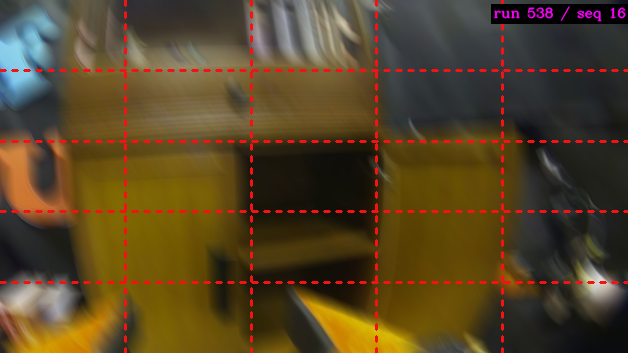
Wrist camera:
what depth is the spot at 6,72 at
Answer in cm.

49.3

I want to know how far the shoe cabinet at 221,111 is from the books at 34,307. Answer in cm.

53.3

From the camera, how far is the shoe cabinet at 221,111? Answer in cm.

40.8

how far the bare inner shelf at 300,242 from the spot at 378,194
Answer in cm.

17.1

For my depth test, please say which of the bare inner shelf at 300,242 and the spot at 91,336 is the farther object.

bare inner shelf at 300,242

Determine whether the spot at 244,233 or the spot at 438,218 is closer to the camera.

spot at 438,218

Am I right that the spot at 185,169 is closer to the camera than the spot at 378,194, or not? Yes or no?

Yes

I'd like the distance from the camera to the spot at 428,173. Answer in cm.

43.0

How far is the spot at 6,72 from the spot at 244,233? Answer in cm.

94.1

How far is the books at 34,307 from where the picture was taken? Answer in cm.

31.1

